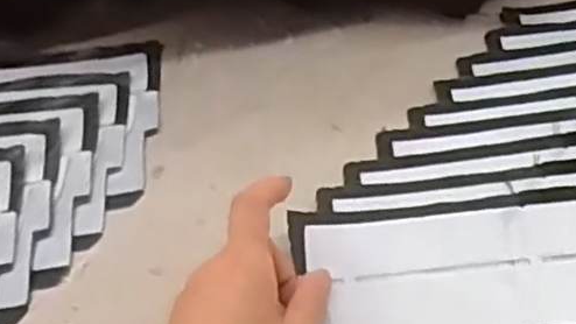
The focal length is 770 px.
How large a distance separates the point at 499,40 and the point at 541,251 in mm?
159

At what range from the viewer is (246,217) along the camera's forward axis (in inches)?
13.69

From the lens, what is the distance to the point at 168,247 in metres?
0.421

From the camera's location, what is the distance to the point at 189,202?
1.424ft

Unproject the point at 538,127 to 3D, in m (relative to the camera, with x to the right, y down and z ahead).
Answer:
(0.143, -0.020, 0.429)

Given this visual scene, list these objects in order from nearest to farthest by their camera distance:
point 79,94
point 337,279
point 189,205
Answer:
1. point 337,279
2. point 189,205
3. point 79,94

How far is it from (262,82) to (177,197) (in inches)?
3.68

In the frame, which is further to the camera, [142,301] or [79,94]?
[79,94]

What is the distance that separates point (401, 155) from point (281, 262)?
0.337ft

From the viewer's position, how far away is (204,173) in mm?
444

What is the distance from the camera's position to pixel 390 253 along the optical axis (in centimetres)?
39.2

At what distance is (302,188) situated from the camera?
423 millimetres

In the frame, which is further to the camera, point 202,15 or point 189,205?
point 202,15

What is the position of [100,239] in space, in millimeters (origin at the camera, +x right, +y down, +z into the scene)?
(-100, 42, 424)

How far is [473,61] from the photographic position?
0.475 metres

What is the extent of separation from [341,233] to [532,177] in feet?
0.360

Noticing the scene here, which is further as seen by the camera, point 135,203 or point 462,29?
point 462,29

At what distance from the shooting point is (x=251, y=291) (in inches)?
12.79

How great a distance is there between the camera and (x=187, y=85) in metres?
0.486

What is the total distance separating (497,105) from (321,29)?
0.424ft

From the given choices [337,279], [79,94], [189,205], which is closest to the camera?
[337,279]

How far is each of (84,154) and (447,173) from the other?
0.207m

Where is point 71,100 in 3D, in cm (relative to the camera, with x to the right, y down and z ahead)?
(-12.8, -3.6, 47.5)
